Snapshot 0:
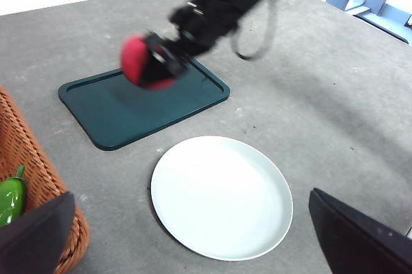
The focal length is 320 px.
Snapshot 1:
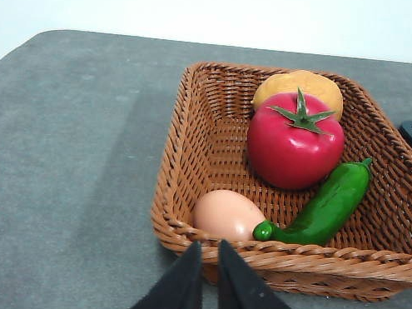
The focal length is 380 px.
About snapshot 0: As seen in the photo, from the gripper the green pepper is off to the left.
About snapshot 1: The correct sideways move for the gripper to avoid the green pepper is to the left.
